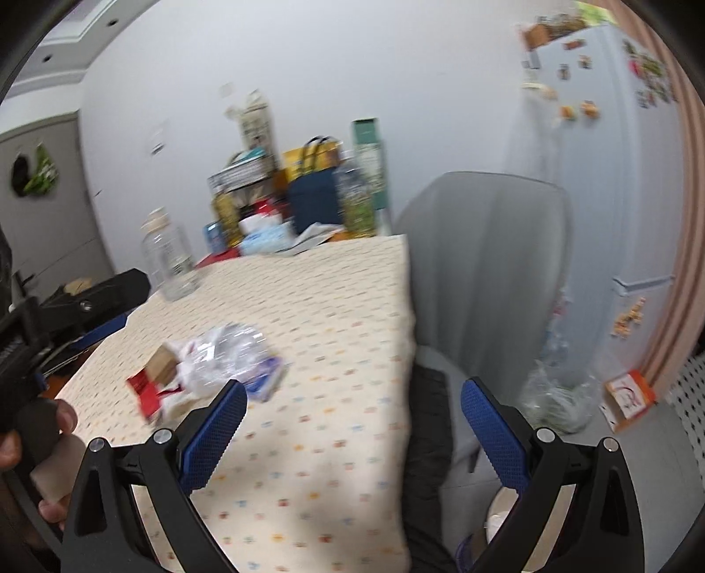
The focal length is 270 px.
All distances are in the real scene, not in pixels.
Judging from the image, how far is the spot at x=498, y=270 from the spot at x=528, y=279? Reply in plain English. Answer: From the spot at x=498, y=270 to the spot at x=528, y=279 it is 0.108 m.
Estimate the distance that separates the spot at x=300, y=361 and the spot at x=449, y=232. Reply in plain English. Answer: Measured in 3D, the distance from the spot at x=300, y=361 to the spot at x=449, y=232 is 0.473 m.
distance from camera to the spot at x=449, y=232? Reply in plain English. Answer: The spot at x=449, y=232 sits 0.602 m from the camera.
The spot at x=306, y=257: less than 1.4 m from camera? Write 1 for yes and 0 for no. Answer: 1
The spot at x=219, y=317 is how far from the camera? Reply in plain English. Answer: The spot at x=219, y=317 is at a depth of 0.448 m.
How far off is the spot at x=432, y=247 from whoever took this picture? Reply in plain English. Answer: From the viewpoint of this photo, the spot at x=432, y=247 is 0.643 m away.
Which is farther from the spot the photo was taken from, the spot at x=528, y=279 or the spot at x=498, y=270? Reply in plain English. Answer: Depth comparison of the spot at x=528, y=279 and the spot at x=498, y=270: the farther is the spot at x=498, y=270.
Give me the range from the camera to the spot at x=300, y=361. Reply in plain English. Answer: The estimated depth of the spot at x=300, y=361 from the camera is 0.318 m.
